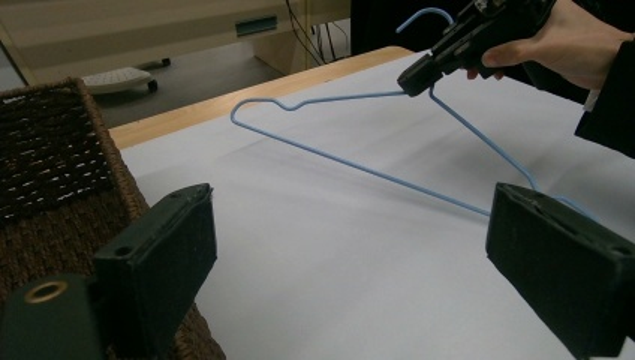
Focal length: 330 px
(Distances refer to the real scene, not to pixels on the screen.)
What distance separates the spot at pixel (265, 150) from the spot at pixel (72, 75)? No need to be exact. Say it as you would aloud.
one hundred seventeen centimetres
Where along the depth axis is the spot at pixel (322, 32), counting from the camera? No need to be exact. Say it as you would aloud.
one hundred eighty-five centimetres
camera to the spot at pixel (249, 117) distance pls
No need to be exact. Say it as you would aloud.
forty-six centimetres
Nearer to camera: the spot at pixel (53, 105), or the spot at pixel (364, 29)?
the spot at pixel (53, 105)
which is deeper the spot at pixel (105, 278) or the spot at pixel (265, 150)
the spot at pixel (265, 150)
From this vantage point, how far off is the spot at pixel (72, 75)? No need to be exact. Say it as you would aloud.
one hundred sixteen centimetres
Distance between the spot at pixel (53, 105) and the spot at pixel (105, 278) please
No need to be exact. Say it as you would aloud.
thirty centimetres
